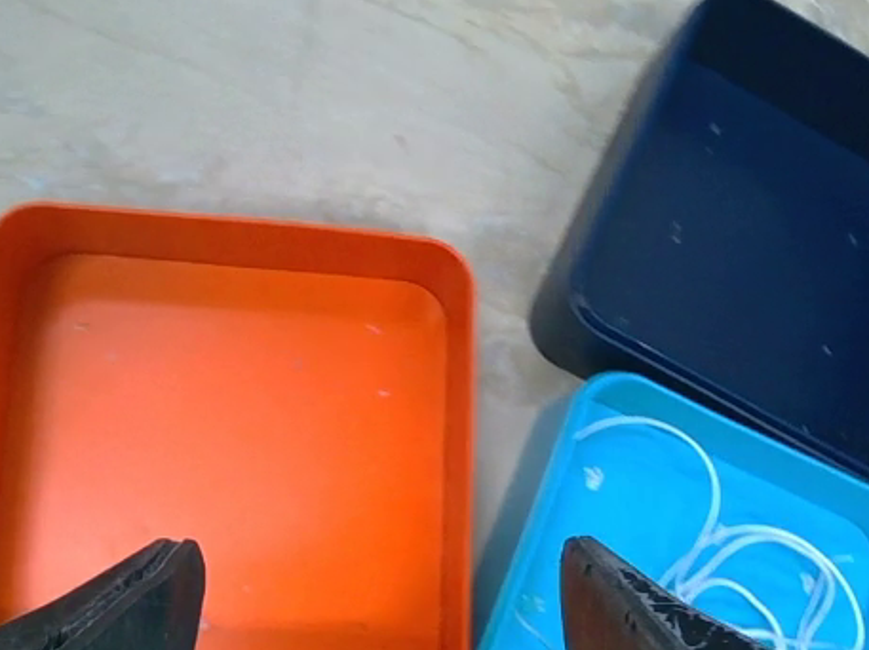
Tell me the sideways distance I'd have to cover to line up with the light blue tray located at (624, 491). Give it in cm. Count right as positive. 10
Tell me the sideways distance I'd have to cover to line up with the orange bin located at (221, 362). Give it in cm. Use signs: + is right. -8
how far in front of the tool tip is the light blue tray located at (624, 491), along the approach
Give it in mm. 148
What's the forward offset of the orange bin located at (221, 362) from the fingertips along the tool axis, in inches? 7
